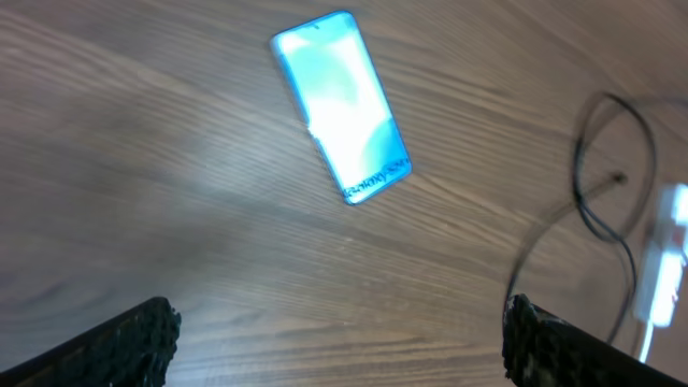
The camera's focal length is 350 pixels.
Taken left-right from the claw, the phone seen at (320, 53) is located 2.0 cm left.
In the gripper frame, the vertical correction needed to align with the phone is 5.0 cm up.
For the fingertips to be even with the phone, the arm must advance 24.4 cm.
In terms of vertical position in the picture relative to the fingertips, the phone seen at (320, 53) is further up.
